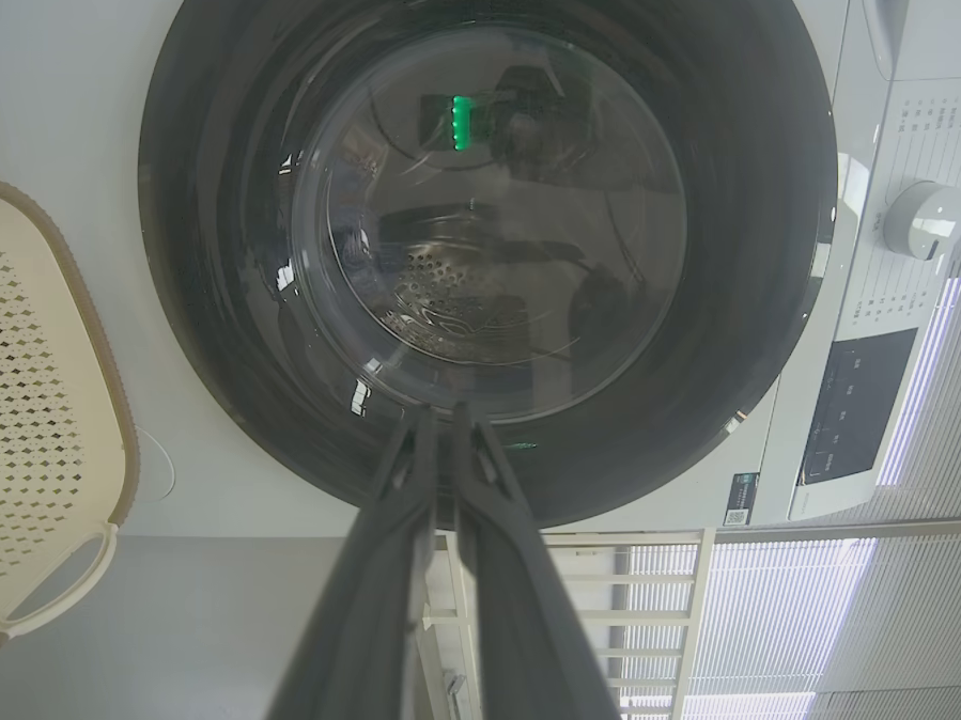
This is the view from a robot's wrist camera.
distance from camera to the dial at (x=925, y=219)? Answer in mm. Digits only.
401
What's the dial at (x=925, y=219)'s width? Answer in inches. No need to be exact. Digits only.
2
